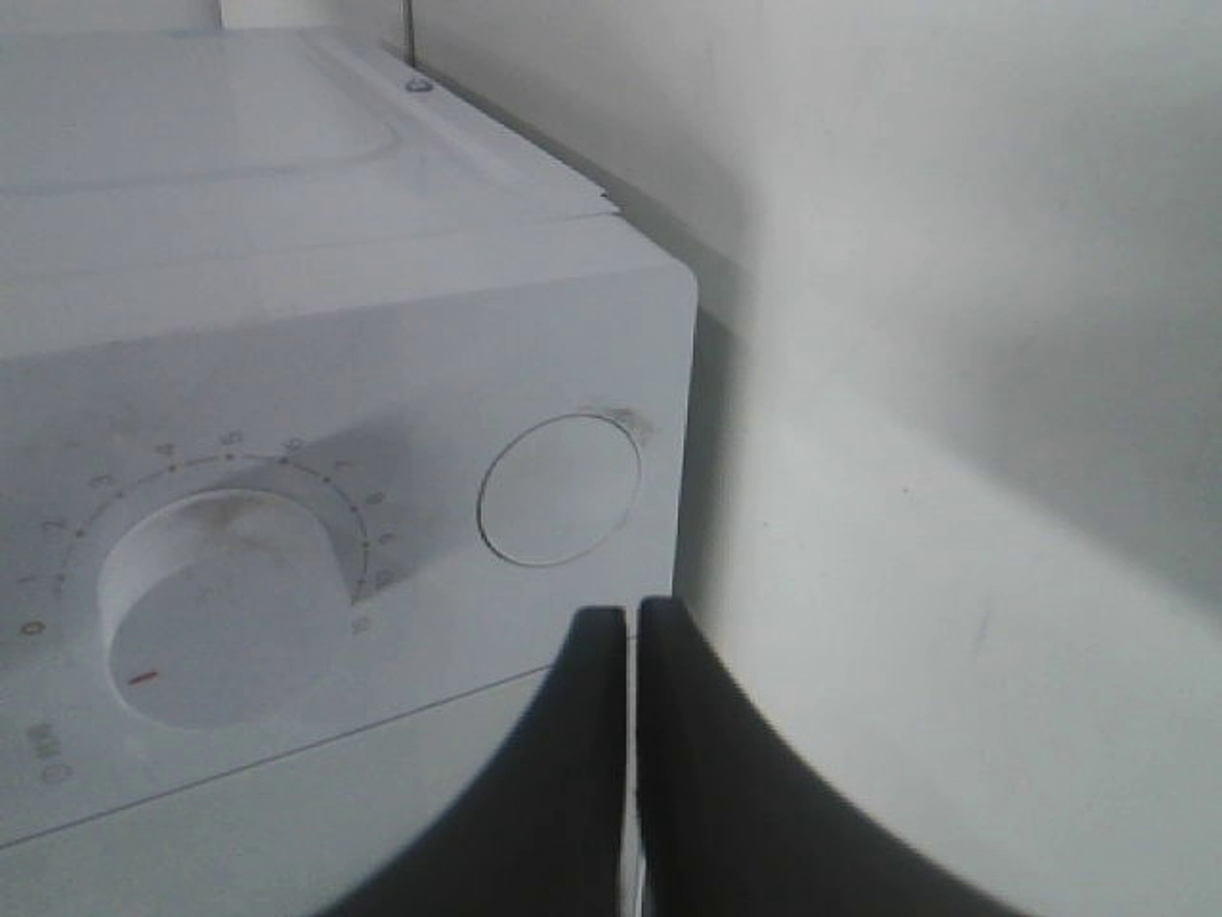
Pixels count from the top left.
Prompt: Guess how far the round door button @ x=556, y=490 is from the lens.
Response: 18.9 cm

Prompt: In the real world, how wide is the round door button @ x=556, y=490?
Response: 3.6 cm

